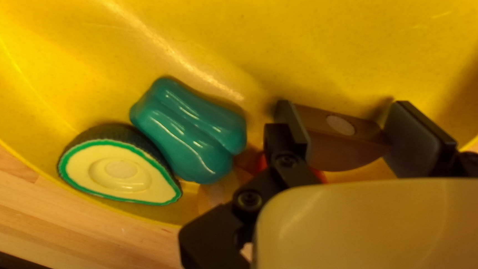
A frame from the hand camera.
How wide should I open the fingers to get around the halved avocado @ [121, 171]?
5.0 cm
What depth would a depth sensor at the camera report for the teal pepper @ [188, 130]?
13.9 cm
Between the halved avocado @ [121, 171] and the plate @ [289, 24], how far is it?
10.7 cm
